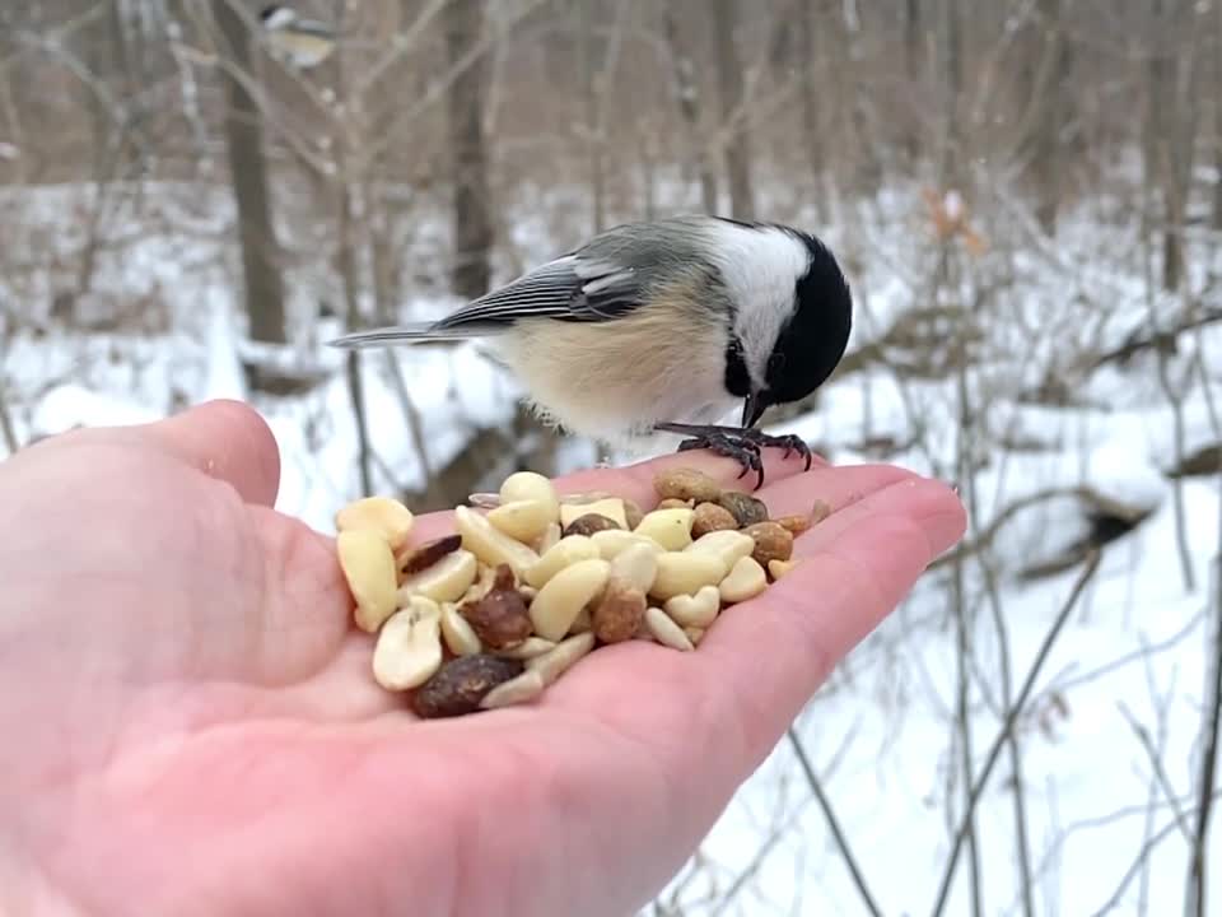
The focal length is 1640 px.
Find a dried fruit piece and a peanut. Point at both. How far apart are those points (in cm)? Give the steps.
Dried fruit piece: at (462, 685), depth ≈ 25.8 cm
Peanut: at (368, 575), depth ≈ 28.2 cm
Offset in the image plane ≈ 2.4 cm
Depth offset = 28.2 − 25.8 = 2.4 cm
Straight-line distance = √(offset in the image plane² + depth offset²) = √(2.4² + 2.4²) = 3.4 cm
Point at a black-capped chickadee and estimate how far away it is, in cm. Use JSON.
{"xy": [663, 330], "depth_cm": 38.0}
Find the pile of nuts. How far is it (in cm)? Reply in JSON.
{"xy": [549, 580], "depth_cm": 28.9}
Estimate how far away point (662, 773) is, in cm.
23.9
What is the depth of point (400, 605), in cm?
28.4
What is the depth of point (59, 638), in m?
0.24
